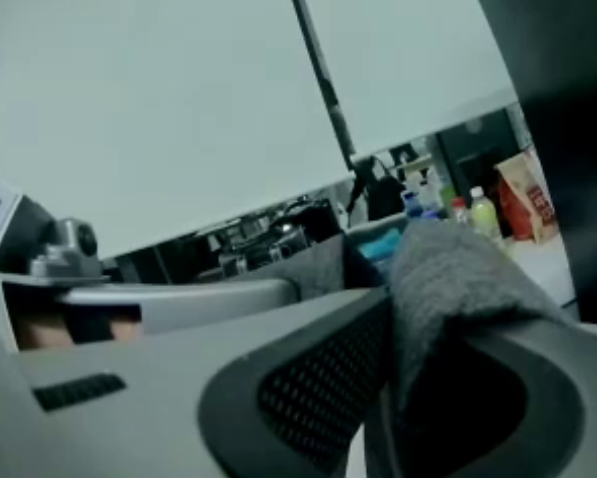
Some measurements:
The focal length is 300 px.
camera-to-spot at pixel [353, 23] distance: 67.6 centimetres
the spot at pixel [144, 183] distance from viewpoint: 94.1 centimetres
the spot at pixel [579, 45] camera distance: 22.9 centimetres
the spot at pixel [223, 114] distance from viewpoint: 82.8 centimetres
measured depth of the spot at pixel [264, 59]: 76.1 centimetres
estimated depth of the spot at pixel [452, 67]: 64.9 centimetres
